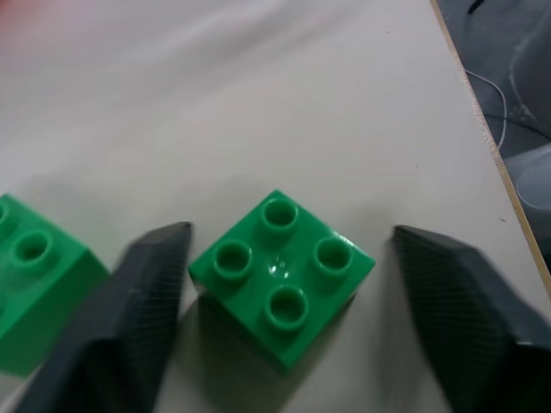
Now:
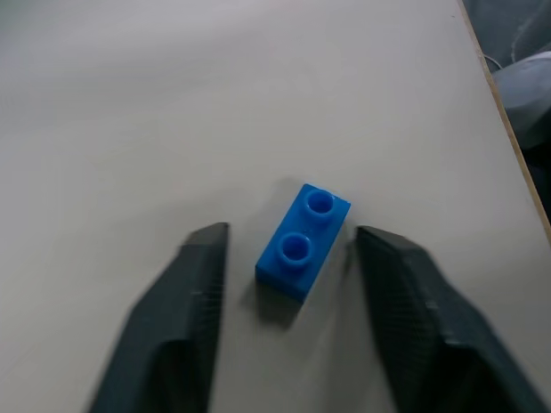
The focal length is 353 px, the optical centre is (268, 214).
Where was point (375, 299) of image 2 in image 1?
on the gripper
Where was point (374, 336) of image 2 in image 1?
on the gripper
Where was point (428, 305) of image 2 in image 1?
on the gripper
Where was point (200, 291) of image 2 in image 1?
on the gripper
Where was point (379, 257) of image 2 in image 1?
on the gripper
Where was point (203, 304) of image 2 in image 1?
on the gripper
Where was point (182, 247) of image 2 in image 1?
on the gripper
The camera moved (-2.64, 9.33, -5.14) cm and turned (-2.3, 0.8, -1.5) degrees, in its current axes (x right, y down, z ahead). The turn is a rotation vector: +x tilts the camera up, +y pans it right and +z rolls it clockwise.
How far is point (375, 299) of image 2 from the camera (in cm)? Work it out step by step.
Same point in image 1: it moves with the camera, so can't triangulate
Depth ~ 9.1 cm
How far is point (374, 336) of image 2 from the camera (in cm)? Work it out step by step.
Same point in image 1: it moves with the camera, so can't triangulate
Depth ~ 8.8 cm
